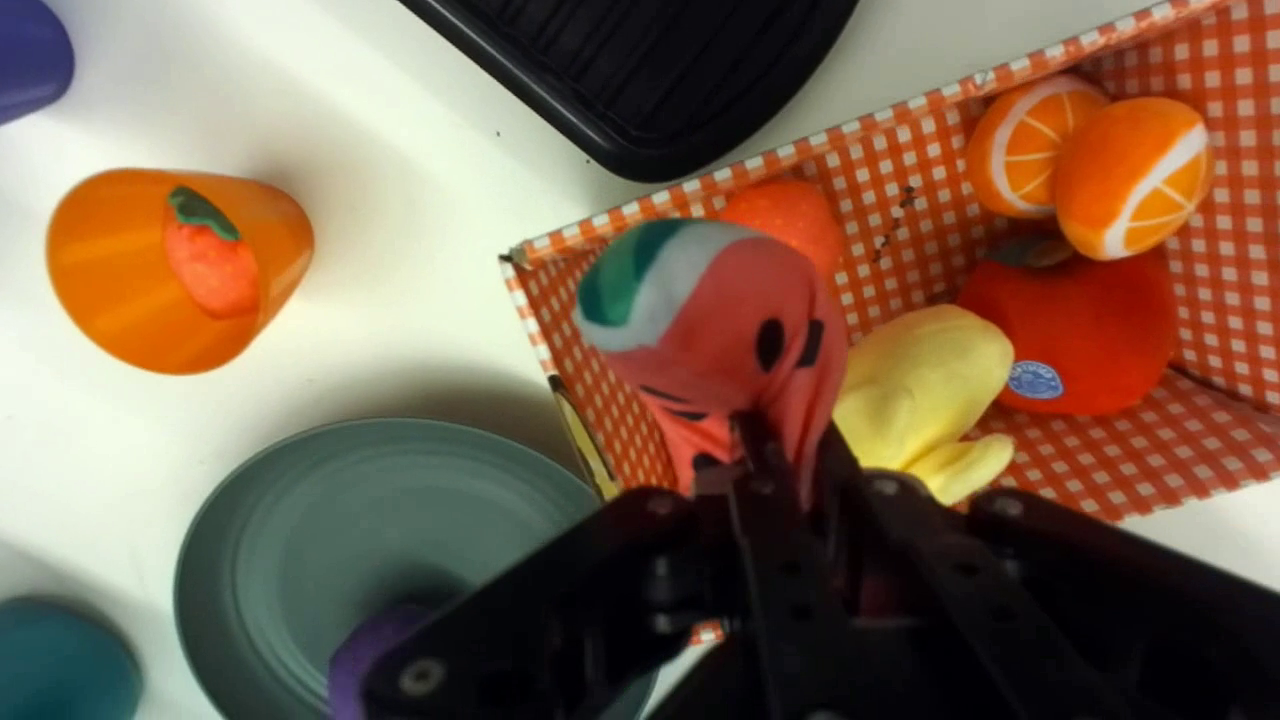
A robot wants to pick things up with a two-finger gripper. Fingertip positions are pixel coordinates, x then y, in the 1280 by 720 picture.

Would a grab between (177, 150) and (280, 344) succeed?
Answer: Yes

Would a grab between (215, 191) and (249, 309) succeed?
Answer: No

